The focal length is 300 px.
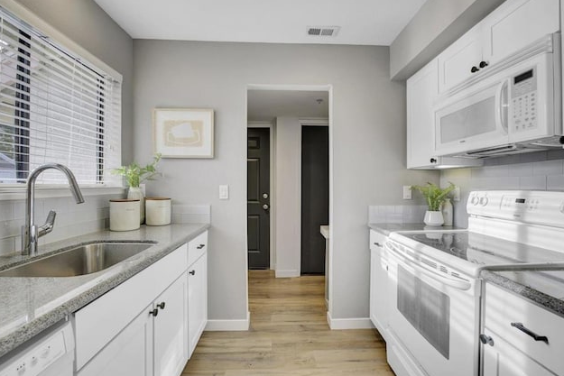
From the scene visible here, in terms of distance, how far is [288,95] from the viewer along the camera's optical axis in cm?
307

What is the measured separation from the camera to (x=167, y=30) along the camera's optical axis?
2239 mm

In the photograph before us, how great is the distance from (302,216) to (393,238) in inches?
91.2

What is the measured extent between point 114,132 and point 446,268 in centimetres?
227

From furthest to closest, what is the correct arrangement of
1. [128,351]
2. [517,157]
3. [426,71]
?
[426,71]
[517,157]
[128,351]

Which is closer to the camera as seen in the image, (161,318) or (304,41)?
(161,318)

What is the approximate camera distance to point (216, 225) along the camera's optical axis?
2408 millimetres

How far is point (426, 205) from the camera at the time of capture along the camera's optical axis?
2485 mm

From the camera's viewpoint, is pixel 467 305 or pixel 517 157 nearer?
pixel 467 305

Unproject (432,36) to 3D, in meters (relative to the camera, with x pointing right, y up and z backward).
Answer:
(0.92, 0.93, -1.81)

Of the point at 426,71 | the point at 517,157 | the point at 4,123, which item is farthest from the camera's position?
the point at 426,71

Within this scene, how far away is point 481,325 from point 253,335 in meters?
1.70

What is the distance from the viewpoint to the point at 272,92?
9.80ft

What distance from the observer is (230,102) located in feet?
7.86

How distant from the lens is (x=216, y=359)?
2.03m

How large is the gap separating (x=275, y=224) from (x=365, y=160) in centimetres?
198

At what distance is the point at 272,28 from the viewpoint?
2180 millimetres

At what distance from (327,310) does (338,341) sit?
1.72 ft

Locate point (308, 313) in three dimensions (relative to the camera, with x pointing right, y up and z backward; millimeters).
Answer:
(244, -1167, -2756)

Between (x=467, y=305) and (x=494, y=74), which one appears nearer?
(x=467, y=305)

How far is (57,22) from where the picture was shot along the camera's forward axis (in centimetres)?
158

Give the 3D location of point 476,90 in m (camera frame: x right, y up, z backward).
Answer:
(1.00, 0.50, -1.52)

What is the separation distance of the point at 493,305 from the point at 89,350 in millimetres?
1309
